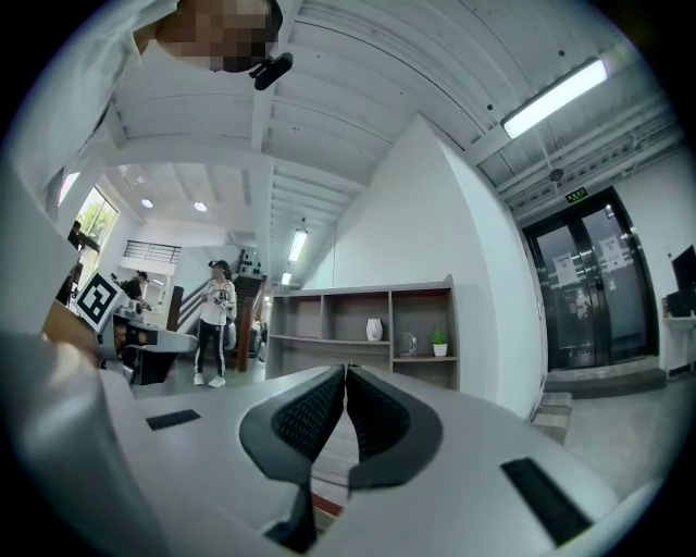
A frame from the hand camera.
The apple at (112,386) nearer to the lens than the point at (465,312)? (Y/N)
I can't find the apple in this picture.
Can you see a person? (Y/N)
Y
